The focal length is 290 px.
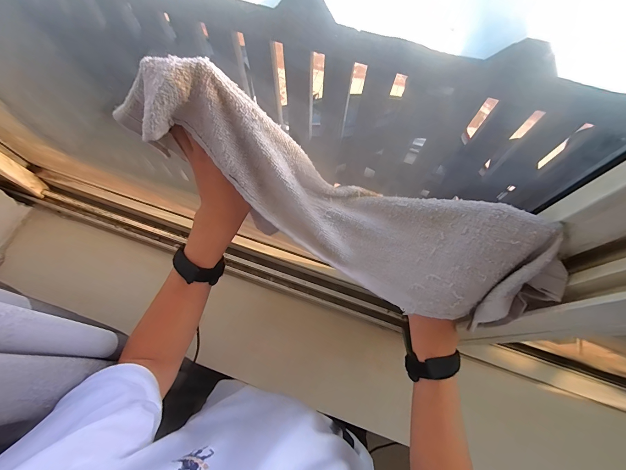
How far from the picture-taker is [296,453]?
0.314 metres

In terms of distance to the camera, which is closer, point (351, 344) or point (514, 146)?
point (514, 146)

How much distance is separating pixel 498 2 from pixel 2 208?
107.5cm

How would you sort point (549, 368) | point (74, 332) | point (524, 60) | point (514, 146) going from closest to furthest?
1. point (524, 60)
2. point (514, 146)
3. point (74, 332)
4. point (549, 368)

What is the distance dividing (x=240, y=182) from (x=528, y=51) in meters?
0.293

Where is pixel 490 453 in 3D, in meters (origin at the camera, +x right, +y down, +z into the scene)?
(0.409, 0.506, 0.663)

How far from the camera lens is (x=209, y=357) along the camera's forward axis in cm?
68.4

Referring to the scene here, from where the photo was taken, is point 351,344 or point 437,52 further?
point 351,344

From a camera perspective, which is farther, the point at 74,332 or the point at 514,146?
the point at 74,332

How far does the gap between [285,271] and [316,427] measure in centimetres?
37.5

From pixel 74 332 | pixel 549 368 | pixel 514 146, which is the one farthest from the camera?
pixel 549 368

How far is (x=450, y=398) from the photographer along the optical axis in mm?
366

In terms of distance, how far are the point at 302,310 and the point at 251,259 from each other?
0.606ft

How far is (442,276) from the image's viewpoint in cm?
31.0

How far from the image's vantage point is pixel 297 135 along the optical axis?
1.167ft

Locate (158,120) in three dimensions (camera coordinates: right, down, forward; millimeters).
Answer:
(-153, -113, 286)

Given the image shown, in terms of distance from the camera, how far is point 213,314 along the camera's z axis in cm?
69.5

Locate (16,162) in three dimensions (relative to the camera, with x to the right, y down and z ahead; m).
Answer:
(-0.756, -0.183, 0.739)

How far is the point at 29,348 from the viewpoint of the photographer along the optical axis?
0.966ft

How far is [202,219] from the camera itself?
0.361 metres

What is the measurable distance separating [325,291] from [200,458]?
0.471 m

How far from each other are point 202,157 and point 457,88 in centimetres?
28.0

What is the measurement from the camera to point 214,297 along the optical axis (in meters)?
0.693
